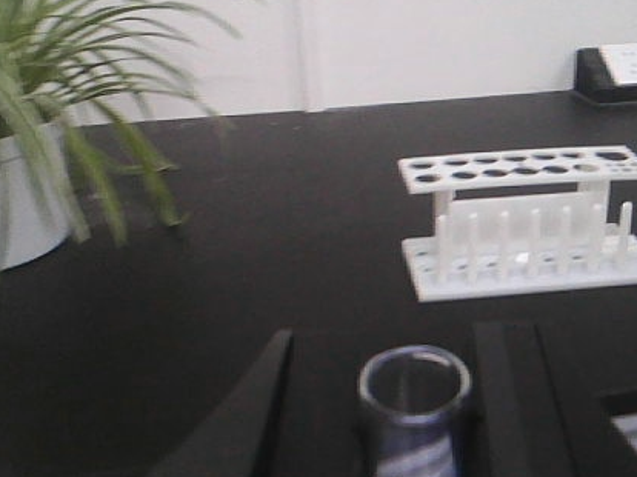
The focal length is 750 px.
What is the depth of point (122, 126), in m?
0.833
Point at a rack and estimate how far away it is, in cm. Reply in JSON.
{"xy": [528, 223], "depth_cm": 68.6}
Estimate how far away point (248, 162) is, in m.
0.966
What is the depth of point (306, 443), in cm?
9.2
